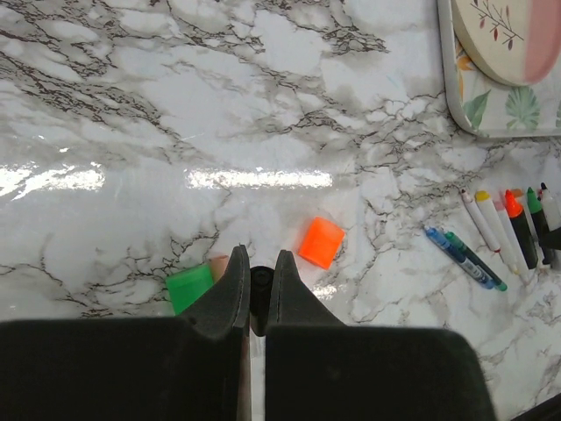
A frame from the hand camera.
closer to camera (the spot at x=37, y=169 vs the spot at x=365, y=155): the spot at x=37, y=169
range to the spot at x=293, y=50: 25 cm
the spot at x=63, y=253 observed depth: 18 cm
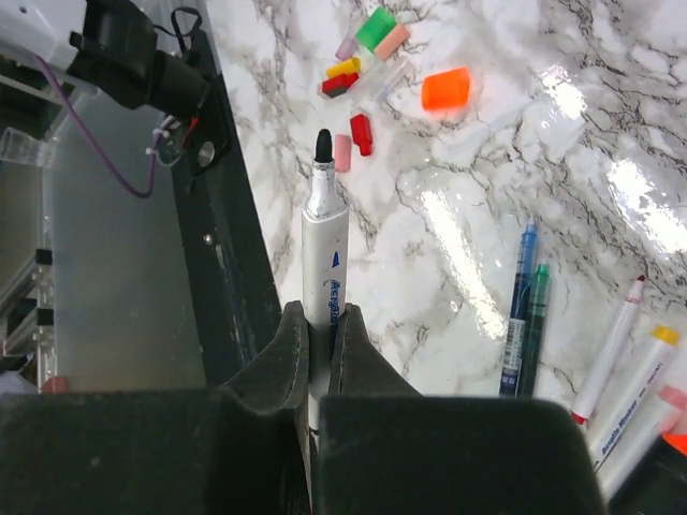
closer to camera (the spot at x=376, y=57 vs the spot at x=304, y=471): the spot at x=304, y=471
range to the spot at x=511, y=143: 28 cm
the spot at x=570, y=377 observed depth: 24 cm
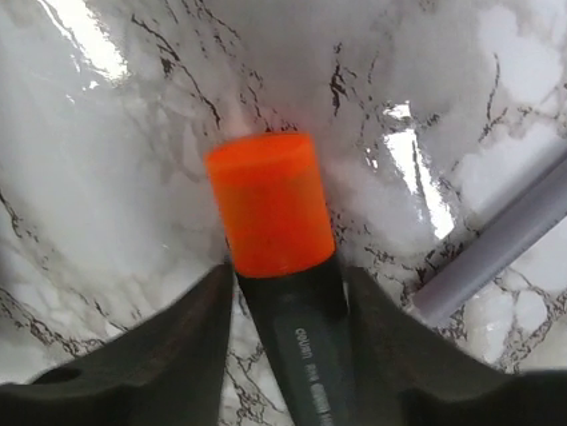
closer to camera (the spot at x=208, y=140 vs the spot at x=540, y=358): the spot at x=208, y=140
range to the spot at x=556, y=166: 14 cm
the spot at x=114, y=365 observed depth: 8 cm
